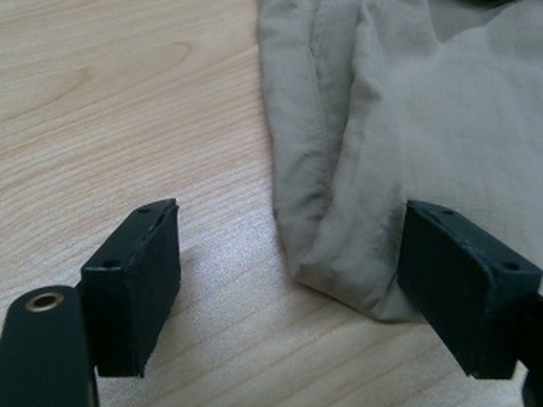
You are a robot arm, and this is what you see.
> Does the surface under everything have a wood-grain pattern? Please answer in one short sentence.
Yes, the surface has a wood-grain pattern.
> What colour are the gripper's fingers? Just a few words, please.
Black
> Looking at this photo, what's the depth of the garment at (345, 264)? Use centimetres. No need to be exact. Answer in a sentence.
It's 9 cm away.
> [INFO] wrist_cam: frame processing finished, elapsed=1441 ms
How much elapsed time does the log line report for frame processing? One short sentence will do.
The log reports an elapsed time of 1441 ms.
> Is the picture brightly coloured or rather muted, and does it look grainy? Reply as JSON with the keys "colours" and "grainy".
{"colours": "muted", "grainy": true}
